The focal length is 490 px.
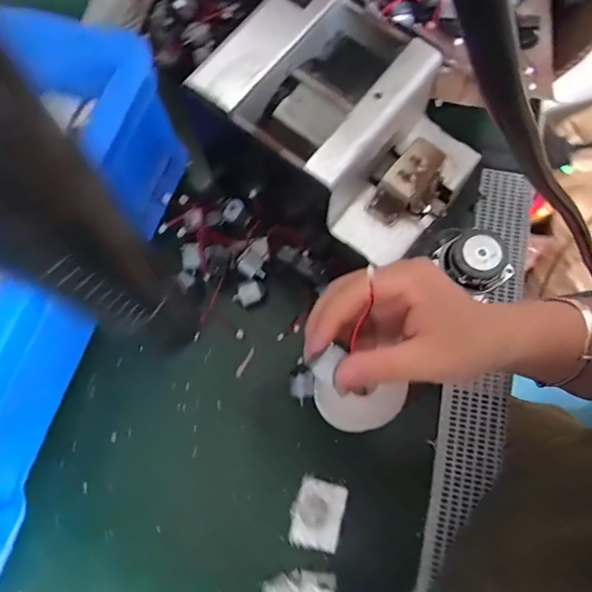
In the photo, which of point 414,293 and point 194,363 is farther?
point 194,363

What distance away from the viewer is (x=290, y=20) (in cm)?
33.2

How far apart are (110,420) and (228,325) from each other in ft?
0.40

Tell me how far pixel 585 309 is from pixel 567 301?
12mm

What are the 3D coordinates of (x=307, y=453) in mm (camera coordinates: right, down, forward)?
(9, 125, 393)

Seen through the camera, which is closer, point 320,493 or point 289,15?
point 289,15

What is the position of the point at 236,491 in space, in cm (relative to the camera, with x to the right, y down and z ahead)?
(-4.7, 15.2, 38.4)

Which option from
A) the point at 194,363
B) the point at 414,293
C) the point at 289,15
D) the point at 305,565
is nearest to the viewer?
the point at 414,293

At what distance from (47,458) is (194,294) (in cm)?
17.2

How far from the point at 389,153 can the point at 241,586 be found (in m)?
0.34

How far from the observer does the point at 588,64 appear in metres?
0.84

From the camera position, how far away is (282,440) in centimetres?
39.5

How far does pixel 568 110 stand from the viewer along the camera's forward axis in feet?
2.81

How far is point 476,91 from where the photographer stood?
0.46 m

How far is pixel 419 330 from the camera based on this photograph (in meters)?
0.26

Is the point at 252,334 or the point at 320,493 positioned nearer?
the point at 320,493

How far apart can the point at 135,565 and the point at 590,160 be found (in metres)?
0.93

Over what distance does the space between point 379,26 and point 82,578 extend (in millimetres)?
449

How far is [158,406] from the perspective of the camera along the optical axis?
40.0cm

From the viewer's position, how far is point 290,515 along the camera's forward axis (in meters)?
0.38

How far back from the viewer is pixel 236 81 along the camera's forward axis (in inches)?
12.52

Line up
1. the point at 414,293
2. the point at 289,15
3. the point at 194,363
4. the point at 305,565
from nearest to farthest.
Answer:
the point at 414,293
the point at 289,15
the point at 305,565
the point at 194,363

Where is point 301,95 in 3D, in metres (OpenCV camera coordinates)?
(0.004, -0.140, 0.344)
